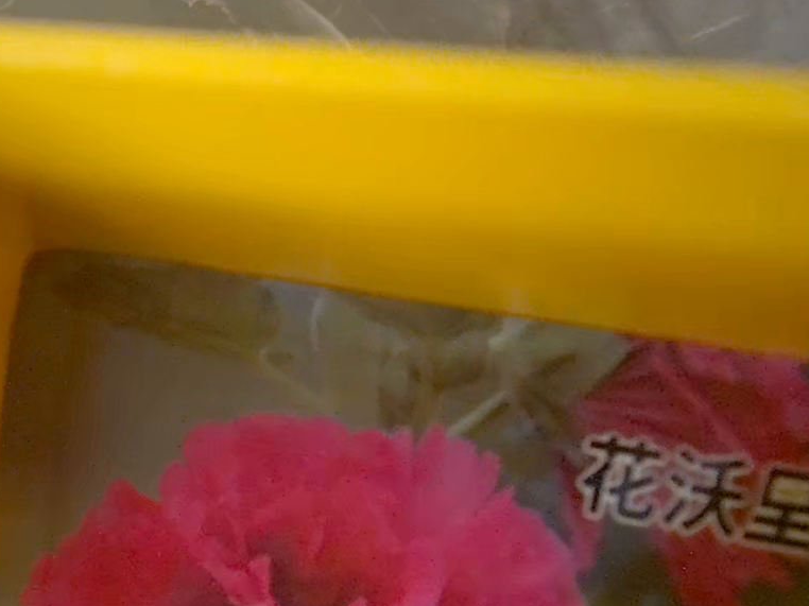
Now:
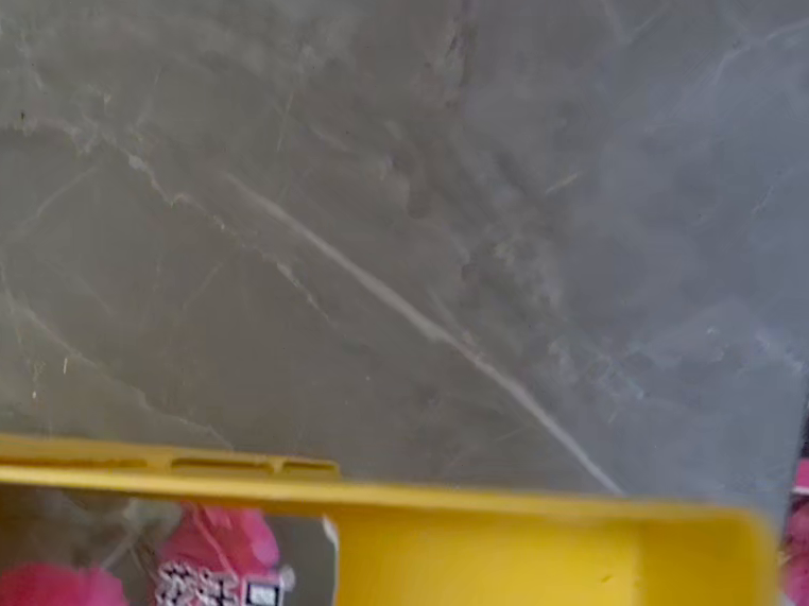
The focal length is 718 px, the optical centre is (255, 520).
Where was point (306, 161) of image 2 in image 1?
out of view
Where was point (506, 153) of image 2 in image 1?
out of view
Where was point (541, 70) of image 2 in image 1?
out of view
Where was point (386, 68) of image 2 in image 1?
out of view
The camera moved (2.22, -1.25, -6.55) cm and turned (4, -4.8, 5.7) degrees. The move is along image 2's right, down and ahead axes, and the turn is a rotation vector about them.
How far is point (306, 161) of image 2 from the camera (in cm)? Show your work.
In image 1: out of view, so can't triangulate
Depth by eye ≈ 30.4 cm
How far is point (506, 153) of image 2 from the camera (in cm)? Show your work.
In image 1: out of view, so can't triangulate
Depth by eye ≈ 27.5 cm
